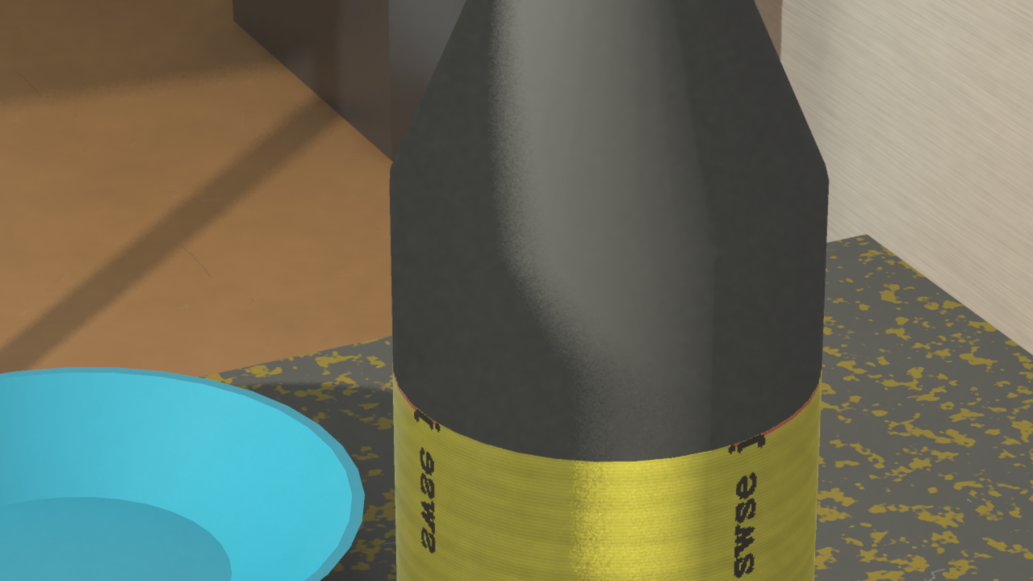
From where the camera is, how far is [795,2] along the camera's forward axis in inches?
88.32

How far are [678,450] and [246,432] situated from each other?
30.4 centimetres

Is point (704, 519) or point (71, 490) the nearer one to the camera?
point (704, 519)

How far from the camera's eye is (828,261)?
101.5 centimetres

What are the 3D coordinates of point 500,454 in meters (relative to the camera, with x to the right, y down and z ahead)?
(-0.003, 0.028, 0.598)

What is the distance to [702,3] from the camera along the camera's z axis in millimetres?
580

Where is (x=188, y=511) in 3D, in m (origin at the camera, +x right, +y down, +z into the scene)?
(-0.081, 0.055, 0.874)

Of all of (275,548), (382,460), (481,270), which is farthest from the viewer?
(382,460)

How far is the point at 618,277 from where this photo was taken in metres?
0.578

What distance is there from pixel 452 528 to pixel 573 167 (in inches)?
2.87

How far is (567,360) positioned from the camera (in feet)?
1.920

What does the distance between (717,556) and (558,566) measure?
0.028 metres

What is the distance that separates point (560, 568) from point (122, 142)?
212.3cm

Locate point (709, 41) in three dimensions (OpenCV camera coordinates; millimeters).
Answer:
(32, -41, 581)

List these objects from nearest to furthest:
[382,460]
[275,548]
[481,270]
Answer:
[481,270] → [275,548] → [382,460]

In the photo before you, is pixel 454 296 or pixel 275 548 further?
pixel 275 548

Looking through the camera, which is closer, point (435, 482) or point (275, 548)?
point (435, 482)

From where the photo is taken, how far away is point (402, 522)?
628 mm

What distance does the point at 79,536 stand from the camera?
34.05 inches

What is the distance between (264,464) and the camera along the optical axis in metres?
0.873

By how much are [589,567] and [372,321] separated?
1.819 m

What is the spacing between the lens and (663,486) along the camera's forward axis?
59.6 cm

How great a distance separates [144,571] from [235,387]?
0.064 metres
